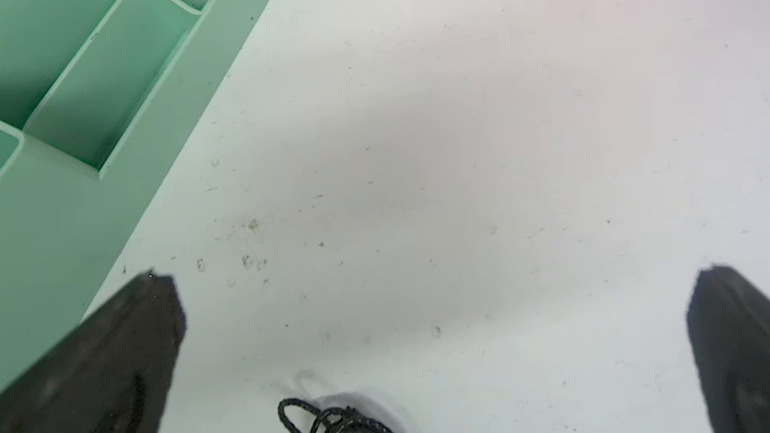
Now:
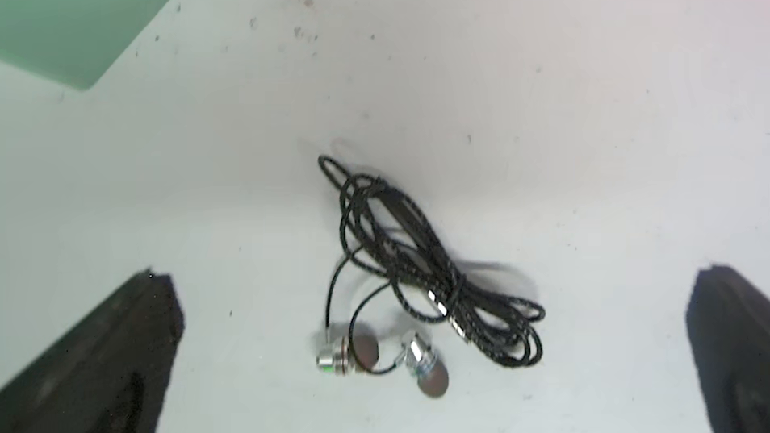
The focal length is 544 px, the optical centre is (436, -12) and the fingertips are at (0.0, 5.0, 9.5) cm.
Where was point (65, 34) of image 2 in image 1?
out of view
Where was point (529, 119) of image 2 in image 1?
[495, 287]
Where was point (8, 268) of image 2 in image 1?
out of view
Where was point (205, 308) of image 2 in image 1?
out of view
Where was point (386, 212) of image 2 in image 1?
out of view
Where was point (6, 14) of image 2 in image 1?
out of view
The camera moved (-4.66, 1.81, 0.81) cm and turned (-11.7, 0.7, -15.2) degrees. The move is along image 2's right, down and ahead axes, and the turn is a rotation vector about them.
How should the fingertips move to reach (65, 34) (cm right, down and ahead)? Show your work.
Same point in image 1: out of view, so can't triangulate
Estimated depth ≈ 21.2 cm
Right of the camera = (x - centre x) · depth / focal length = (65 - 436) · 21.2 / 544 = -14.5 cm
Down from the camera = (y - centre y) · depth / focal length = (34 - (-12)) · 21.2 / 544 = 1.8 cm
Offset = (right, down, depth) - fingertips = (-14.5, 1.8, 21.2) - (0.0, 5.0, 9.5) = (-14.5, -3.2, 11.7) cm
Between the fingers? no
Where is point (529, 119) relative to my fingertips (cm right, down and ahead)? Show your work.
Same point in image 1: (495, 287)
Lens distortion: small
With the camera's turn undone = (495, 287) rotated by (11.7, -0.7, 15.2) degrees = (424, 160)
Disparity in x = 424 - 529 = -105 px
Pixels from centre = 424 - 436 = -12 px
Depth = (focal length · move right - pixels from centre · move ahead) / disparity = (544 · (-4.66) - (-12) · 0.81) / (-105) = (-2535.04 - (-9.72)) / (-105) = -2525.32 / (-105) = 24.1 cm
Right of the camera ≈ 4.1 cm
Down from the camera ≈ 5.5 cm
Offset = (right, down, depth) - fingertips = (4.1, 5.5, 24.1) - (0.0, 5.0, 9.5) = (4.1, 0.5, 14.6) cm
Between the fingers? no
